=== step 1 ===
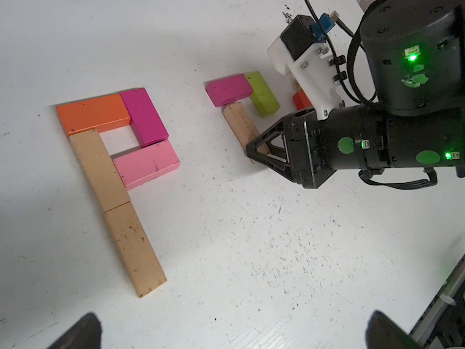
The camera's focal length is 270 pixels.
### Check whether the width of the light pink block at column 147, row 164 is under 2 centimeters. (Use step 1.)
no

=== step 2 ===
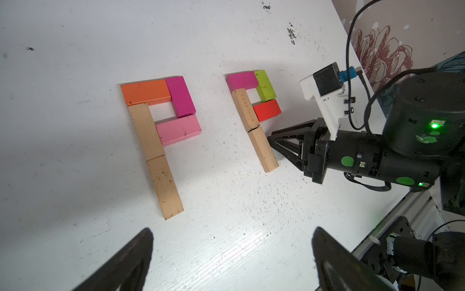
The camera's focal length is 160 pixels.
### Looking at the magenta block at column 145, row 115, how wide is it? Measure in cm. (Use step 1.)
Somewhere near 3.0 centimeters.

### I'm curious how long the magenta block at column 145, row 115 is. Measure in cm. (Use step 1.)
6.3 centimeters, roughly.

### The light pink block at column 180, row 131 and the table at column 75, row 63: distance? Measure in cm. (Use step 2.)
Roughly 16.2 centimeters.

